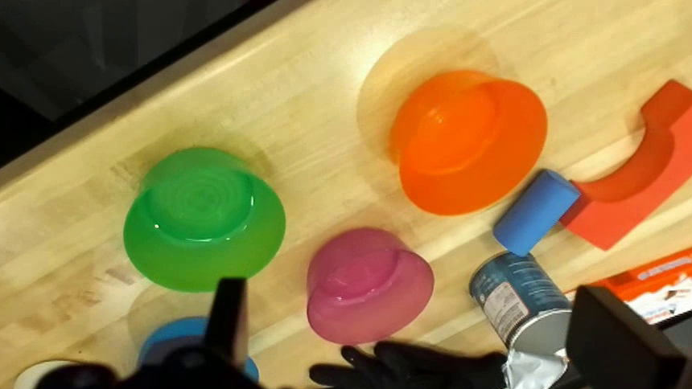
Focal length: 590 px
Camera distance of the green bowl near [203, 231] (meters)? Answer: Around 0.482 m.
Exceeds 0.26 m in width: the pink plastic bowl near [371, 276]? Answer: No
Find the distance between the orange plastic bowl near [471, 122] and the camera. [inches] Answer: 18.8 in.
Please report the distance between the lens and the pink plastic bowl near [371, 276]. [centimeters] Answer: 52.9 cm or so.
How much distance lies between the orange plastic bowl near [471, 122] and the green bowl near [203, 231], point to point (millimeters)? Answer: approx 236 mm
